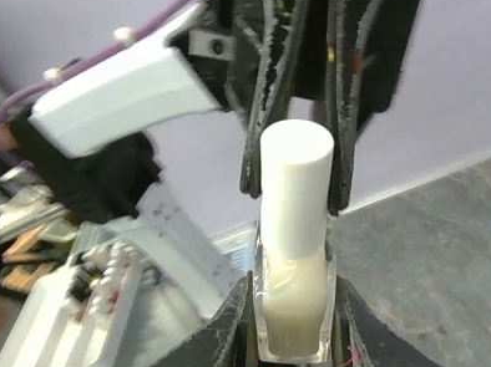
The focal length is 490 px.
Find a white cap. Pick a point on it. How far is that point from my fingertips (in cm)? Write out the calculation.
Where the fingertips would meet: at (298, 289), depth ≈ 14.9 cm
White cap: at (295, 190), depth ≈ 10.5 cm
Forward = object depth - fingertip depth = 10.5 - 14.9 = -4.4 cm
Right of the fingertips ≈ 0.0 cm
Down from the fingertips ≈ -2.7 cm
Straight-line distance = sqrt(forward^2 + right^2 + down^2) = sqrt((-4.4)^2 + 0.0^2 + (-2.7)^2) = 5.2 cm
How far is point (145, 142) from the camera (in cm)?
49.5
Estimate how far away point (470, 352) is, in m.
0.592
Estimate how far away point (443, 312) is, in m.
0.646
